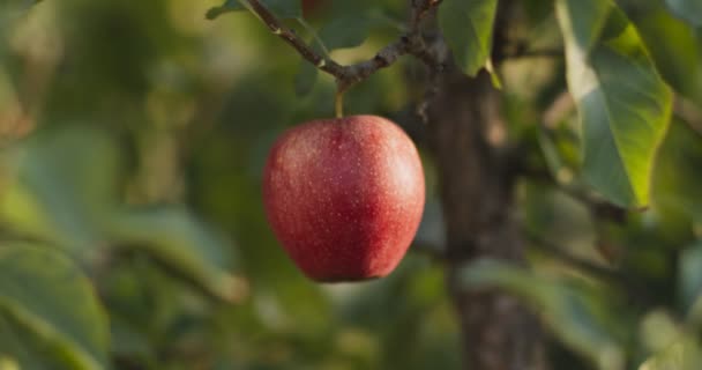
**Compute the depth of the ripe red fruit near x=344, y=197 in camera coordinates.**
803 mm from the camera.

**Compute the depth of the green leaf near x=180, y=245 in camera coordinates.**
1066 mm from the camera.

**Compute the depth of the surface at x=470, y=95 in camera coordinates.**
988 mm from the camera.

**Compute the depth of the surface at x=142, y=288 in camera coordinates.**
1094 mm from the camera.

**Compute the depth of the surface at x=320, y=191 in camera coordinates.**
804 mm from the camera.

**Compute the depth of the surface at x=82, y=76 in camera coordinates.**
1364 mm from the camera.

